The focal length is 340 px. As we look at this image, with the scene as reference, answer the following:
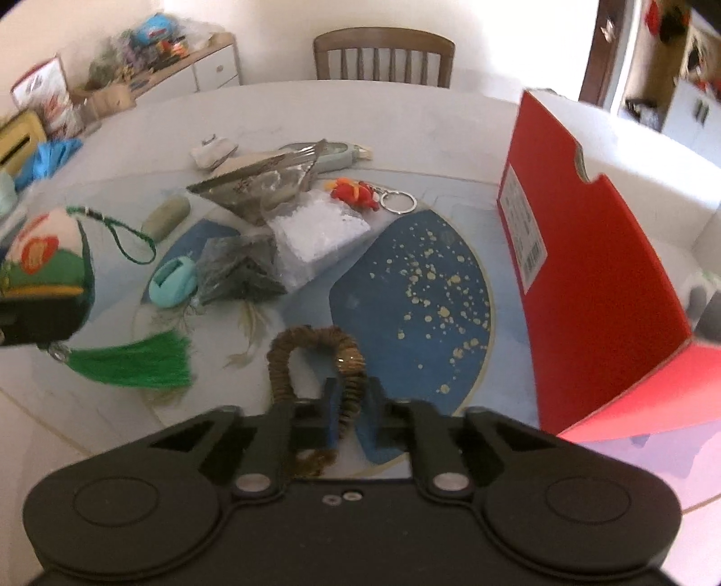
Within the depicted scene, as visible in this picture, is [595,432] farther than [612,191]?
Yes

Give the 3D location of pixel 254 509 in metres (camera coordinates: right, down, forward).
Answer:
(-0.018, 0.035, 0.049)

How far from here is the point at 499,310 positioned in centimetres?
19.7

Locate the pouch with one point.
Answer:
(41,257)

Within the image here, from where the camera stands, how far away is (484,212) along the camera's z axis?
25.2 centimetres

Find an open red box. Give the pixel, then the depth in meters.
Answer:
(586, 253), 0.123 meters

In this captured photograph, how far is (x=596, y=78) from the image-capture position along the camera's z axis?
169.7 centimetres

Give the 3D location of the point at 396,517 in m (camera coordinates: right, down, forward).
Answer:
(0.007, 0.035, 0.048)

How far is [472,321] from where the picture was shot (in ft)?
0.633

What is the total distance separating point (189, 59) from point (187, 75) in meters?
0.088

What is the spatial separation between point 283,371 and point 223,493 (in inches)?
4.50

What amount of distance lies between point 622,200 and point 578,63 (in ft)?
4.074

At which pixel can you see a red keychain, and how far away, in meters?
(354, 192), 0.231 meters

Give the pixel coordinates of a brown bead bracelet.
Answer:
(282,361)

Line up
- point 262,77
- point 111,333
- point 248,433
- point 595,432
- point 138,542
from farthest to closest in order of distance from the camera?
point 262,77, point 111,333, point 595,432, point 248,433, point 138,542

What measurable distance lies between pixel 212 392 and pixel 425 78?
1.115m

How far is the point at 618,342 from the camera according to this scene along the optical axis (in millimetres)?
96

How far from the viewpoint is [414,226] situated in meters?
0.242

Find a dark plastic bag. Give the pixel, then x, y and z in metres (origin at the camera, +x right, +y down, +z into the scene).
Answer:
(235, 271), at (-0.069, -0.022, 0.185)

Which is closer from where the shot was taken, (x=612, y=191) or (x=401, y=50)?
(x=612, y=191)

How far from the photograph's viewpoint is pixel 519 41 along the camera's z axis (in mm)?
747

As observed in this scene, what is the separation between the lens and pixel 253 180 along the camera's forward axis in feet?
0.663
